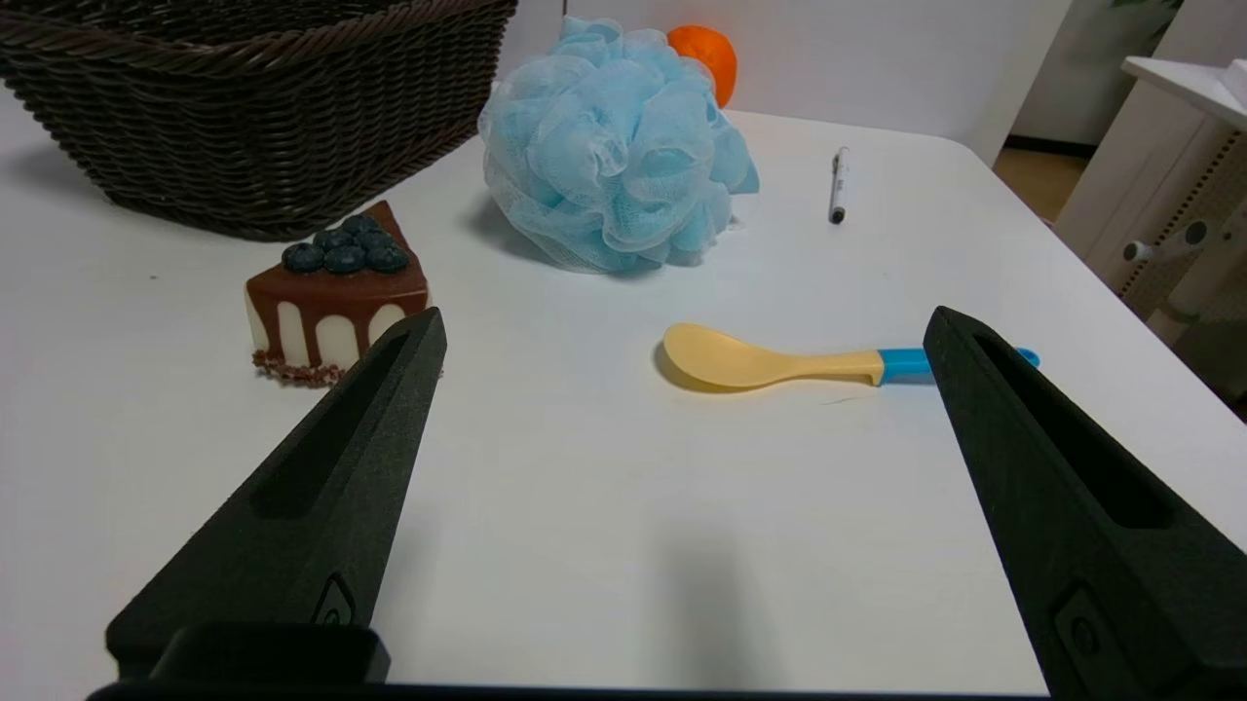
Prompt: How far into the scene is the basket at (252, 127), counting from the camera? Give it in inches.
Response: 11.3 in.

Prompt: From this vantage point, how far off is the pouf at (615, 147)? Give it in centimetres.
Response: 29.1 cm.

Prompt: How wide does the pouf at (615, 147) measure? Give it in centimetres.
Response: 13.5 cm.

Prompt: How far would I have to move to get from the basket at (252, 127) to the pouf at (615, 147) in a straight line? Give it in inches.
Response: 6.5 in.

